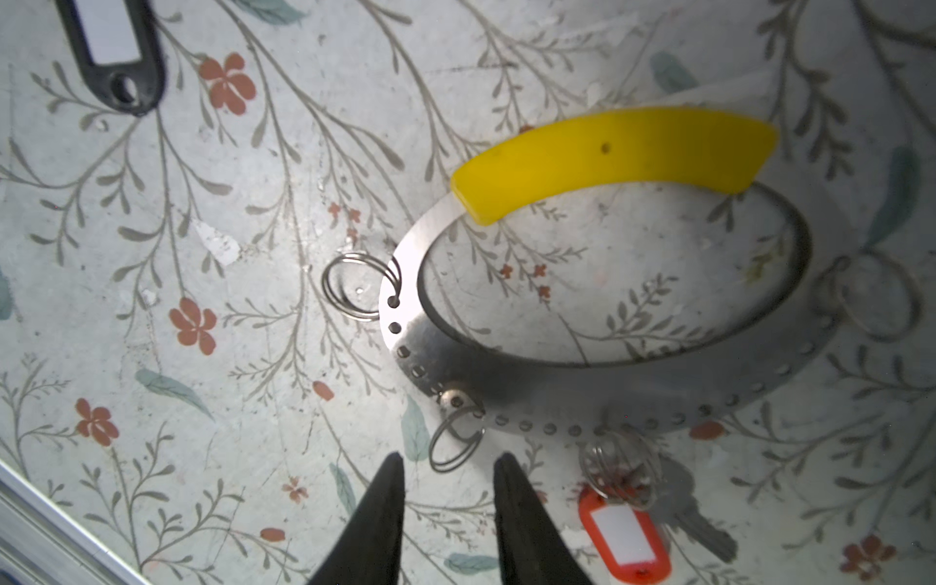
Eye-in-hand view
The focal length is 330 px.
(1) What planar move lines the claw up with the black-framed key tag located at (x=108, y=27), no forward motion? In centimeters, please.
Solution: left by 9.0 cm and up by 10.6 cm
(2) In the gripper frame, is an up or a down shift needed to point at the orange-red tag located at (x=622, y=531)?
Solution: down
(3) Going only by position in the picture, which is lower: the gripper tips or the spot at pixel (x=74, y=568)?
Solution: the spot at pixel (x=74, y=568)
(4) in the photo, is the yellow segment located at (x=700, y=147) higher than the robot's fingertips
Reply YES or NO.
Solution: YES
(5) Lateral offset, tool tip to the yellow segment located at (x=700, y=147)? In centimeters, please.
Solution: right by 6.6 cm
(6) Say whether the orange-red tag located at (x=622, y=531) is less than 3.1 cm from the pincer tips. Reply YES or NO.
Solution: NO
